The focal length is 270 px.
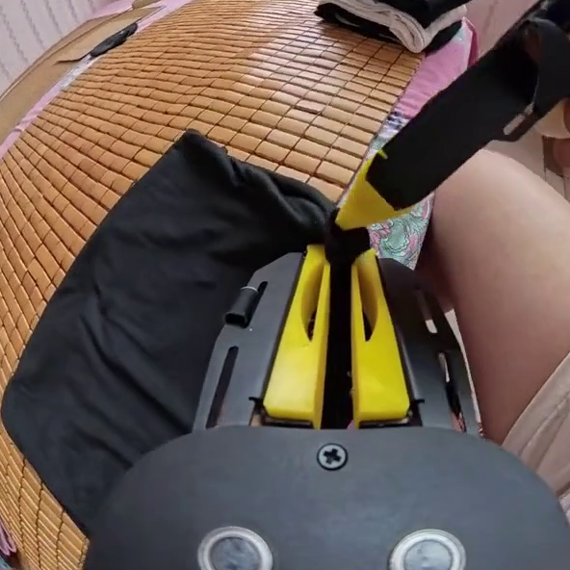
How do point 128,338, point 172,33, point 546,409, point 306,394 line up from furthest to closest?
point 172,33
point 128,338
point 546,409
point 306,394

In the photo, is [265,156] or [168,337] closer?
[168,337]

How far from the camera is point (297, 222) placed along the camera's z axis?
0.23m

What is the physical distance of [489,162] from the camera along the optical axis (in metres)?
0.22

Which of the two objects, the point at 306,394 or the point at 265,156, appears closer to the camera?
the point at 306,394

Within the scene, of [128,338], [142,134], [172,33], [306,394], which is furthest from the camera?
[172,33]

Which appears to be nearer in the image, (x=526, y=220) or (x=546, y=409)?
(x=546, y=409)

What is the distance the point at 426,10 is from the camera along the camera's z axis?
24.2cm

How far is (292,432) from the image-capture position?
5.6 centimetres

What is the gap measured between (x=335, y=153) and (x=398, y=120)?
0.11 m

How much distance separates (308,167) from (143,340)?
238 millimetres

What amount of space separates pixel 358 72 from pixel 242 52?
0.23 m

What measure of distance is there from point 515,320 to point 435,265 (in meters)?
0.12

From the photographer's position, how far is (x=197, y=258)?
0.25 metres

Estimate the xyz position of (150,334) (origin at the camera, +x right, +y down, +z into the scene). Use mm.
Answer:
(-123, 47, 236)

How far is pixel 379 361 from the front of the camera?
7.2cm

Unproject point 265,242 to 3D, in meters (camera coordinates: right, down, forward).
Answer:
(-0.018, -0.038, 0.242)

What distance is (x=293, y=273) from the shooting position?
0.10 meters

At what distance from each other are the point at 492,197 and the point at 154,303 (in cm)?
33.8

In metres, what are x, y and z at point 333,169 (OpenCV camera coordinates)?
(0.049, -0.122, 0.268)

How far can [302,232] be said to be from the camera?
233 millimetres

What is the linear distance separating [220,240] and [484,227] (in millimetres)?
249

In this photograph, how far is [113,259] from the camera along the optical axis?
267 mm
